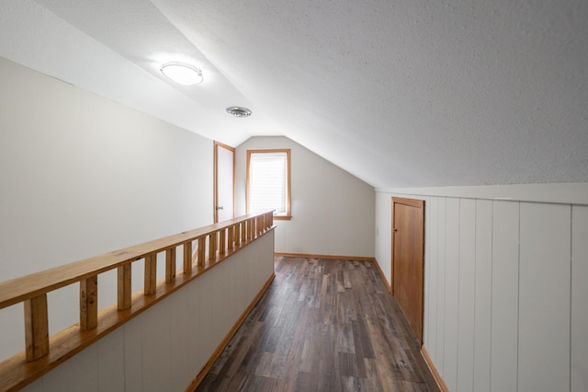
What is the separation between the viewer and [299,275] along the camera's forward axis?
3.50 m

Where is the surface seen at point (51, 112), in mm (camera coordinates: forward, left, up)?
(1607, 1625, 558)

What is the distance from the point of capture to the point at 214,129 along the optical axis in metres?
3.44

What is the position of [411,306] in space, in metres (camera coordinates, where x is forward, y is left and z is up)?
(2.13, -1.04, -0.99)

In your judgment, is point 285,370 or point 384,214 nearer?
point 285,370

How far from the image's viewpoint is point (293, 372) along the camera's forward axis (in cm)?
164

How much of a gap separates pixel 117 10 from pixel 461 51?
169cm

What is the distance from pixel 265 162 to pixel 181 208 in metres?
1.94

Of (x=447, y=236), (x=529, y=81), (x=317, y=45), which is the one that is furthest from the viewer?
(x=447, y=236)

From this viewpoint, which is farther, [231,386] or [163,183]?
[163,183]

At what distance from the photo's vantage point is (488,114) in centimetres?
55

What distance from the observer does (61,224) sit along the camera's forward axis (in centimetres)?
166

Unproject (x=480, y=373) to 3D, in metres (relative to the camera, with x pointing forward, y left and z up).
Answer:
(1.09, -0.85, -0.80)

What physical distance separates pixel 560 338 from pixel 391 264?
221 centimetres

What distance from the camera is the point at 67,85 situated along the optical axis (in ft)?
5.55

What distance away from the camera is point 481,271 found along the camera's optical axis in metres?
1.10

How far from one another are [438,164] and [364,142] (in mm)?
475

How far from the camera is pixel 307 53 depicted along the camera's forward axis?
718 mm

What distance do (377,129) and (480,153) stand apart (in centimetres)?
43

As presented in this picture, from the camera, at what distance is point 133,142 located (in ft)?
7.39

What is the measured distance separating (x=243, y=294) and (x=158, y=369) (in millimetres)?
1108

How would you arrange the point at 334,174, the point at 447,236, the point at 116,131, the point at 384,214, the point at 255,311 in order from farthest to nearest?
the point at 334,174
the point at 384,214
the point at 255,311
the point at 116,131
the point at 447,236

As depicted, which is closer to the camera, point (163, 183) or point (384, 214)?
point (163, 183)
